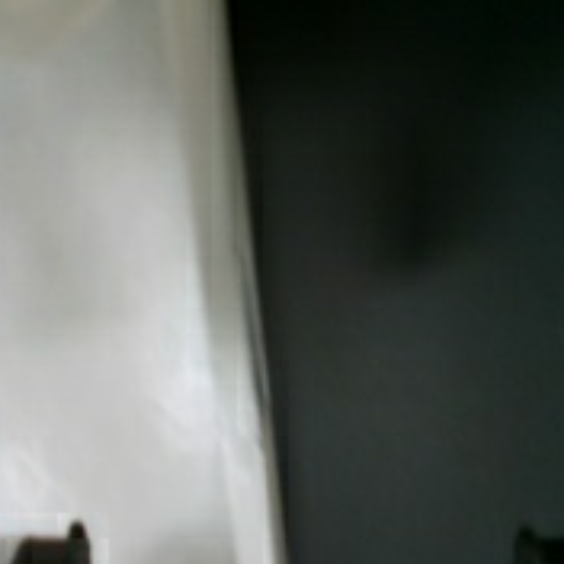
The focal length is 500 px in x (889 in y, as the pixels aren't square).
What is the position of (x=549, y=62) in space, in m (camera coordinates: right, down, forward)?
(0.051, -0.024, 0.099)

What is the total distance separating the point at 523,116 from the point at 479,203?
12mm

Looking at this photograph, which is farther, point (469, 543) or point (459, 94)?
point (469, 543)

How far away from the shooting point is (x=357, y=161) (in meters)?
0.10

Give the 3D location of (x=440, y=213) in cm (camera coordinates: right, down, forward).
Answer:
(3.2, -0.8, 10.4)

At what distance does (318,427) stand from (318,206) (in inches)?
1.13

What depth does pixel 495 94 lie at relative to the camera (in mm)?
100

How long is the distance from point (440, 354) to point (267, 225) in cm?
4.1

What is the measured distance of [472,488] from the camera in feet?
0.39

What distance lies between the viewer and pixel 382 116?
9.9cm

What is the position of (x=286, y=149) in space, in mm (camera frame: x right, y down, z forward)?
(1, -15, 99)

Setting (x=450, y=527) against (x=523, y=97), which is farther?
(x=450, y=527)

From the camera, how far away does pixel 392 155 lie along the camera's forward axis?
101 millimetres

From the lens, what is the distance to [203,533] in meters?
0.12

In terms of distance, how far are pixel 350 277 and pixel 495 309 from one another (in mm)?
32

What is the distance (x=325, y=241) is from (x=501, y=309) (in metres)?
0.04

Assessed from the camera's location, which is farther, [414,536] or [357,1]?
[414,536]

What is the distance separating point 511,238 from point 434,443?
0.099ft

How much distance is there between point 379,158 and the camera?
3.96 inches

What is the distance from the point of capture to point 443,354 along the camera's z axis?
0.11 metres

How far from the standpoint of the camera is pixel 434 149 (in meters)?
0.10
